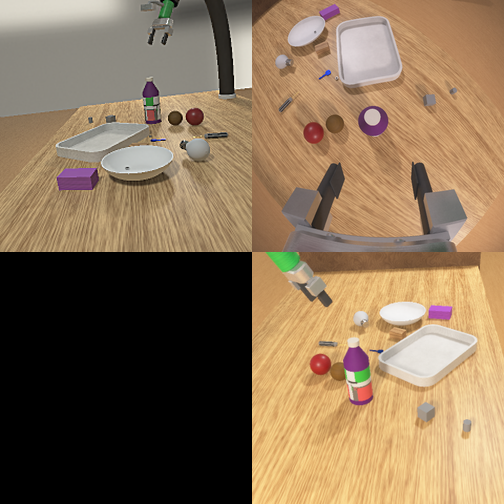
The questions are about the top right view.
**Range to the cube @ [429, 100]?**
16.4 inches.

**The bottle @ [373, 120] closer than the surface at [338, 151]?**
Yes.

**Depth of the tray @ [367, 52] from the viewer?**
18.1 inches.

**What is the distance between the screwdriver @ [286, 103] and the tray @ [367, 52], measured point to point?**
13.6 inches.

